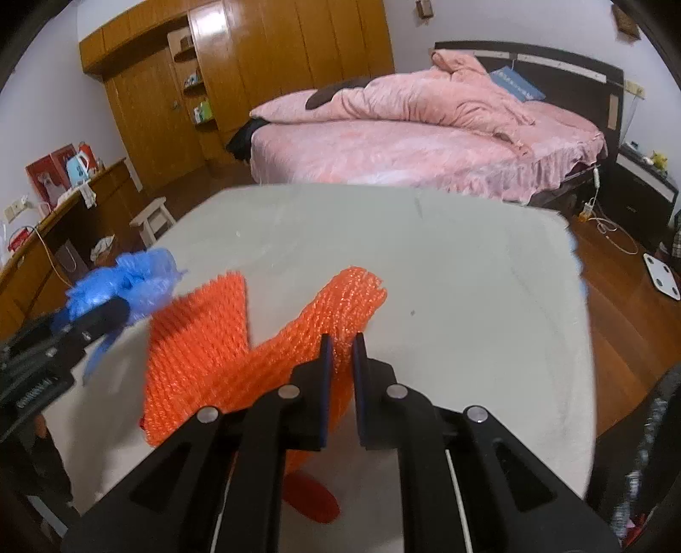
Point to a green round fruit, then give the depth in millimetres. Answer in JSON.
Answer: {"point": null, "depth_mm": null}
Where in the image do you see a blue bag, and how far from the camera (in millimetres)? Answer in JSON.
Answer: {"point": [128, 281], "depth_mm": 135}
